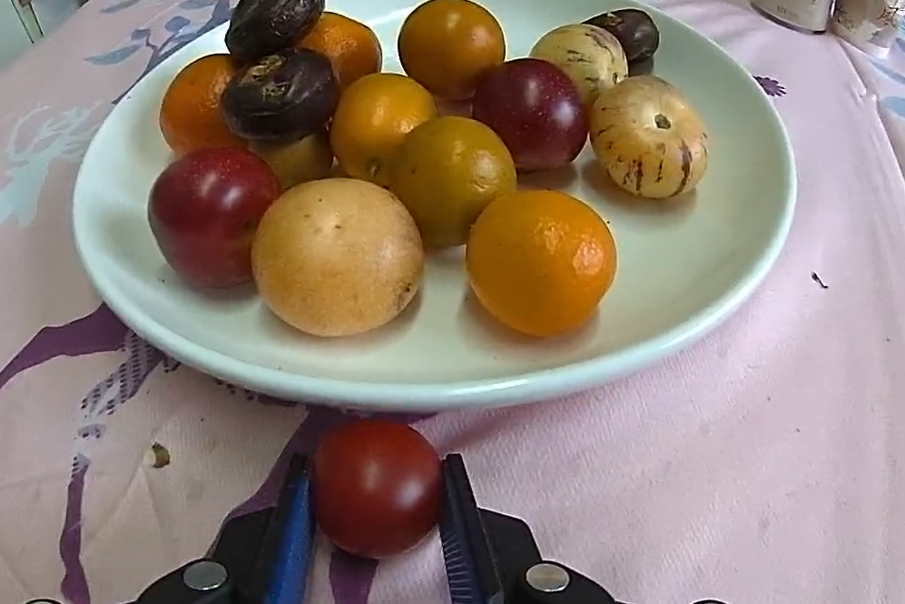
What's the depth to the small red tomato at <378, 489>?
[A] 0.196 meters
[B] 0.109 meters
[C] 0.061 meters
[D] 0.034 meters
B
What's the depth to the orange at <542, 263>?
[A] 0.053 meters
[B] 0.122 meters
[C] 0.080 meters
B
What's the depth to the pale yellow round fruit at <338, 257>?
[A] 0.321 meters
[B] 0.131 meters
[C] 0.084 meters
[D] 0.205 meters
B
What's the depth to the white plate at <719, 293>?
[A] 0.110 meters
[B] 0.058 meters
A
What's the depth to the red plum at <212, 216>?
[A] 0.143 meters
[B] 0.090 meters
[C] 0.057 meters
A
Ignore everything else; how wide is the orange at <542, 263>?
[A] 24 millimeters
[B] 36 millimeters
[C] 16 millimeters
B
